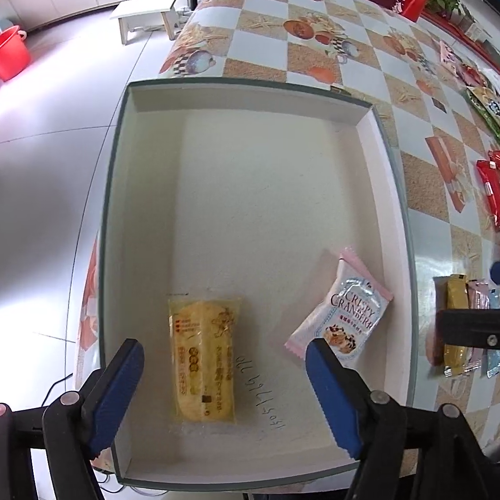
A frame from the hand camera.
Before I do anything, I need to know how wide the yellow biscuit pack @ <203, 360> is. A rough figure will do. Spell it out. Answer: Four centimetres
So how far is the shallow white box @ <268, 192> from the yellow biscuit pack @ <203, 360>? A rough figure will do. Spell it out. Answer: Twelve centimetres
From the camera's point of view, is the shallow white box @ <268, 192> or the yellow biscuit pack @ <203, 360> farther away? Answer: The shallow white box
